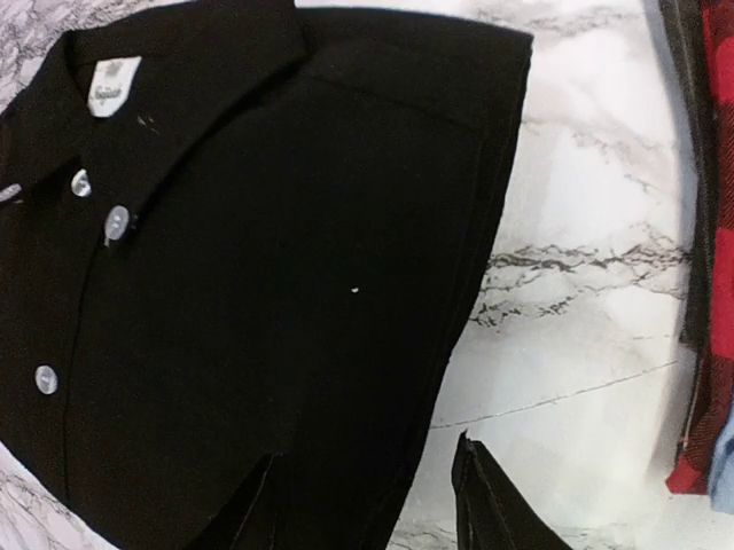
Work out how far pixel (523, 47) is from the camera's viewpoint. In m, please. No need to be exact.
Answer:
0.12m
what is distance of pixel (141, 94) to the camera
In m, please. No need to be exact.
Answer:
0.13m
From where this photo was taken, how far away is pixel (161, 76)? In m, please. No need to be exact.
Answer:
0.13m
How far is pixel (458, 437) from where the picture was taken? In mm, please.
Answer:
119mm
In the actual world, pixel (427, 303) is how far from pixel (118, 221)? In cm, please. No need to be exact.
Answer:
11cm
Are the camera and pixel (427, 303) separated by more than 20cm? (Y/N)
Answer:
N
